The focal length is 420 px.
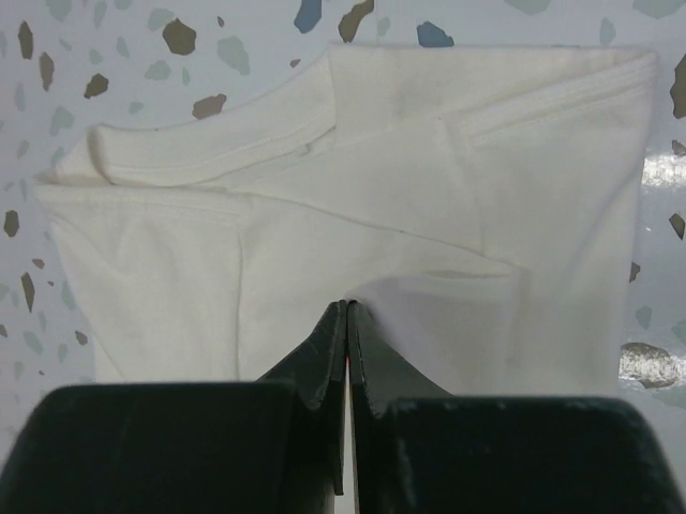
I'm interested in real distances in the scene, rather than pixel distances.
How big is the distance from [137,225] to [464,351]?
0.176m

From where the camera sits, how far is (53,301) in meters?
0.267

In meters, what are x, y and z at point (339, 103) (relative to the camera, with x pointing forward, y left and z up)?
(0.182, 0.005, 0.070)

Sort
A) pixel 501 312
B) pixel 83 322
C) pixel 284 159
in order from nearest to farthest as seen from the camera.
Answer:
pixel 501 312 → pixel 284 159 → pixel 83 322

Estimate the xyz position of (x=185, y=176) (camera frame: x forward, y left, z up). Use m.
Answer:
(0.215, 0.085, 0.045)

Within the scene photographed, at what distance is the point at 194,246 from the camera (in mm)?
214

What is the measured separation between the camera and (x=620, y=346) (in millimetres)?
157

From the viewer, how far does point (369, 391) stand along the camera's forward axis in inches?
2.92

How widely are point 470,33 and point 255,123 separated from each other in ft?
0.330

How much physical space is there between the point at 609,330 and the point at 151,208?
0.216 m

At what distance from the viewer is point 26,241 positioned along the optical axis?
26.8 centimetres

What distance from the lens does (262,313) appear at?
0.206 meters

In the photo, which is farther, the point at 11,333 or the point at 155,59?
the point at 11,333

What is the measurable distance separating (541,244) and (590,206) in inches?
0.84

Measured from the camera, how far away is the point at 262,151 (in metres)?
0.199

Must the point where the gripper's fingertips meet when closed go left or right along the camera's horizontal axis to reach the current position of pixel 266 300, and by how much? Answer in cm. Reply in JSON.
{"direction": "left", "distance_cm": 4.0}

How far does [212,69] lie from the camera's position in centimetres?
20.2

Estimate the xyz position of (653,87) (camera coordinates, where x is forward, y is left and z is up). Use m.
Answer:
(0.142, -0.103, 0.060)

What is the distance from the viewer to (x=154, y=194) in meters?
0.216

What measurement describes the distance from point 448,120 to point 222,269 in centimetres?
12.6

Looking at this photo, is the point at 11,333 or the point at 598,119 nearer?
the point at 598,119

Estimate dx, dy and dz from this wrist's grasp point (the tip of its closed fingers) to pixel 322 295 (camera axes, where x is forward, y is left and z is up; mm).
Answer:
(46, 12, 3)

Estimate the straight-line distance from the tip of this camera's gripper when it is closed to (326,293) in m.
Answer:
0.046

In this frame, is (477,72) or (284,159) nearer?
(477,72)

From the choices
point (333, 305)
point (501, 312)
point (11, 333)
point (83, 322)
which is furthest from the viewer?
point (11, 333)

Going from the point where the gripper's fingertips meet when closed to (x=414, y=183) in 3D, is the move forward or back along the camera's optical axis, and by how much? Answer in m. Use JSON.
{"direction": "forward", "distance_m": 0.026}
